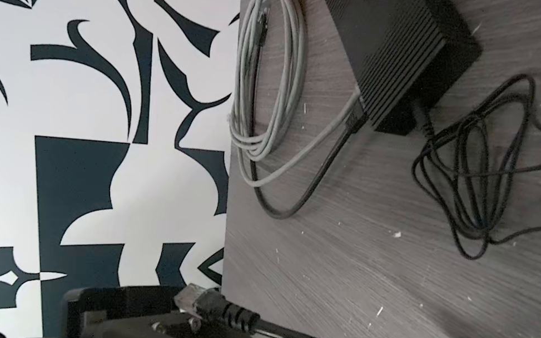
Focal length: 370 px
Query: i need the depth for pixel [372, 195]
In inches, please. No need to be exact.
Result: 11
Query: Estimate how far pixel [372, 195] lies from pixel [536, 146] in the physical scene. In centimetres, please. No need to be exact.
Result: 12
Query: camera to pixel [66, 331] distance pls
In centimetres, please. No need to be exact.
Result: 15
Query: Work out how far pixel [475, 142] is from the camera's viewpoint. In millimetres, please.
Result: 209
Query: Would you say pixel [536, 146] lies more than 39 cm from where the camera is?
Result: No.
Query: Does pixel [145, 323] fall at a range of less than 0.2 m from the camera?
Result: Yes.
